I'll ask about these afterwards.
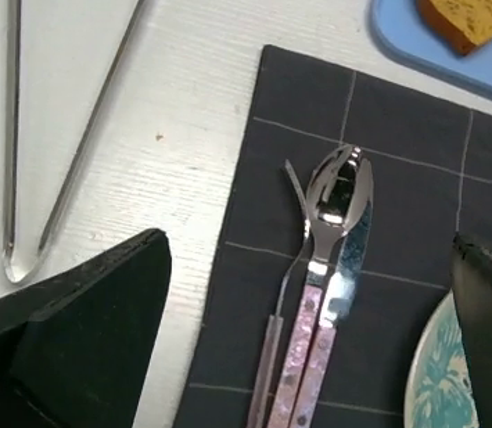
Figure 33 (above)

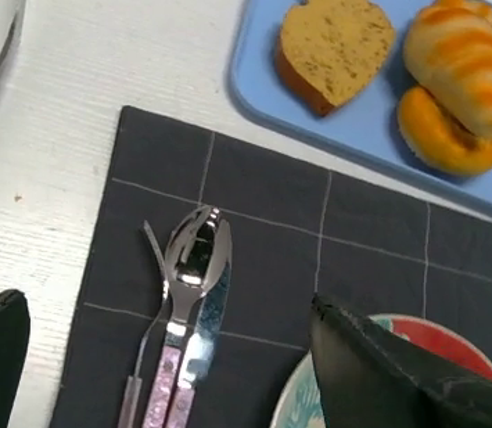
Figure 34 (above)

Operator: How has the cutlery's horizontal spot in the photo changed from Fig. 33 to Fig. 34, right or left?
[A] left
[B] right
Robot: [A] left
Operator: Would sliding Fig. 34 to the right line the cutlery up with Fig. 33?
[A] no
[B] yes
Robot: [B] yes
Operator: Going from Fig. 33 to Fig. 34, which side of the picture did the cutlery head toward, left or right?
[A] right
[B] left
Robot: [B] left
